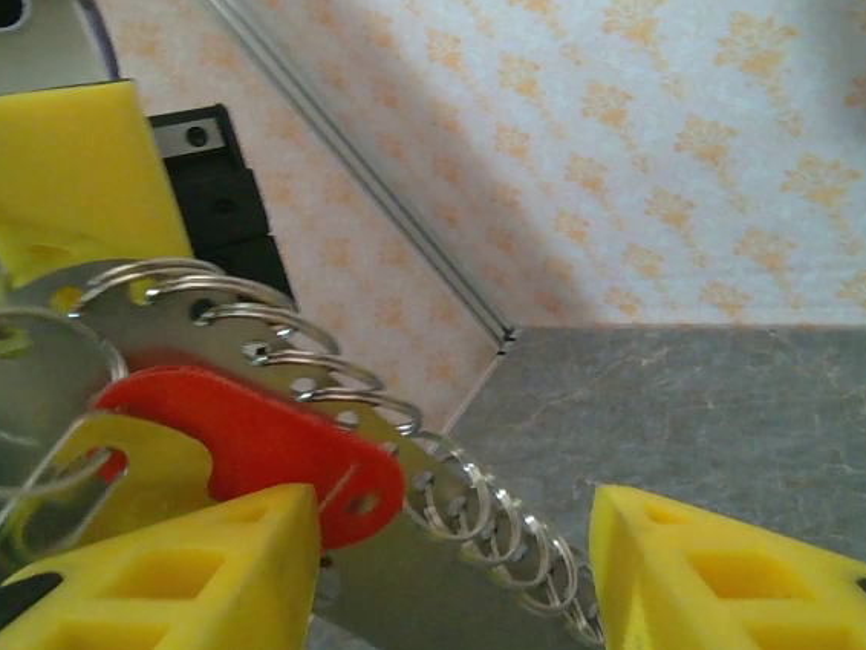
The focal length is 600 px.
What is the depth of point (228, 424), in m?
0.085
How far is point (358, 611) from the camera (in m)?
0.105
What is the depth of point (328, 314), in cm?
86.1
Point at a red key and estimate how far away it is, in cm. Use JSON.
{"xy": [250, 445], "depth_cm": 8.6}
